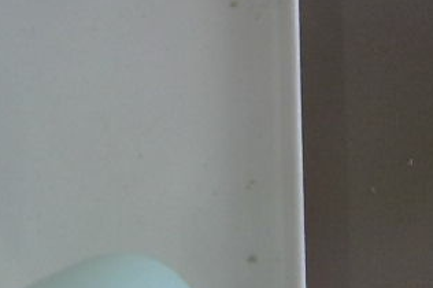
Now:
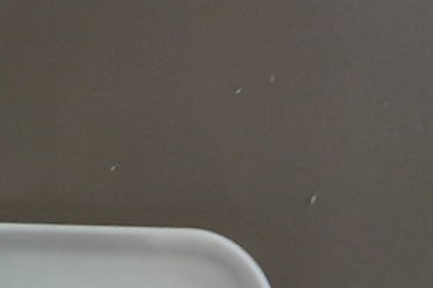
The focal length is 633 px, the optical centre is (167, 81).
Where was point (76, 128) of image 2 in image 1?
out of view
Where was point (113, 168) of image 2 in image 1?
out of view
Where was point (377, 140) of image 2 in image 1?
out of view
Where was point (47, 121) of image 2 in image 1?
out of view
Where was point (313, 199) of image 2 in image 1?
out of view
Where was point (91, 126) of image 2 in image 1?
out of view
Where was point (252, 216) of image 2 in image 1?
out of view
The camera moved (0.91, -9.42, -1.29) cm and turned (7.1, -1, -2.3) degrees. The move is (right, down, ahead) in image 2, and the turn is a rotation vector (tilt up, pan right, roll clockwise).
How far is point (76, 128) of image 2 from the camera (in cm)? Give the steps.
Same point in image 1: out of view, so can't triangulate
Depth by eye ≈ 27.6 cm
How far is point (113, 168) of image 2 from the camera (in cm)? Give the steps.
Same point in image 1: out of view, so can't triangulate
Depth by eye ≈ 27.1 cm
